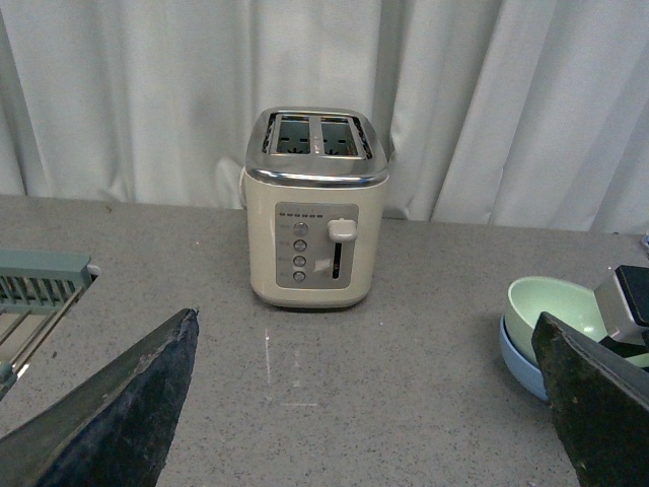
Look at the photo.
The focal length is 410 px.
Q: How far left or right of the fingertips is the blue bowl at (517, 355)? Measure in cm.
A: 17.5 to the right
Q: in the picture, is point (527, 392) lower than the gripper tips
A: yes
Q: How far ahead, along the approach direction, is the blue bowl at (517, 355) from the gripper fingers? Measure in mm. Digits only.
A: 203
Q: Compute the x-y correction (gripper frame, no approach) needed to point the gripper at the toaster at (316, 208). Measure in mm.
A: 17 to the left, then 100 down
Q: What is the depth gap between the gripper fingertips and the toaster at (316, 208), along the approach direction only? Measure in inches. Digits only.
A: 11.5
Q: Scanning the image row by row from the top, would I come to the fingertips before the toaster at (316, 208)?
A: no
